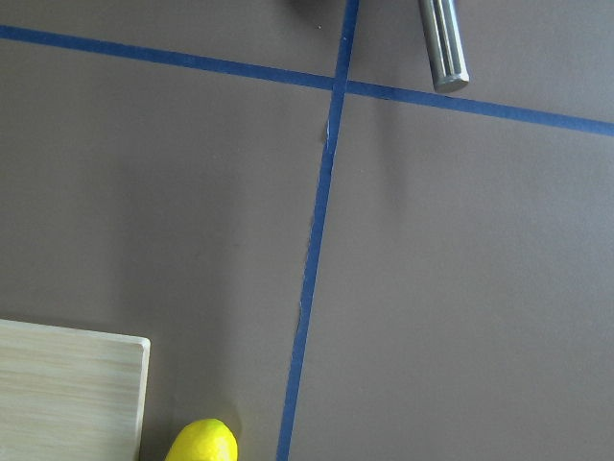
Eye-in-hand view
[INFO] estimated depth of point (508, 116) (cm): 36.3
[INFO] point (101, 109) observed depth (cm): 35.4
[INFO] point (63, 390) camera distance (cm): 36.1
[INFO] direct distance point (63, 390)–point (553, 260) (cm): 41.9
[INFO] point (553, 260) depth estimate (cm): 37.2
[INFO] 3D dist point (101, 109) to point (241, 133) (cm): 11.3
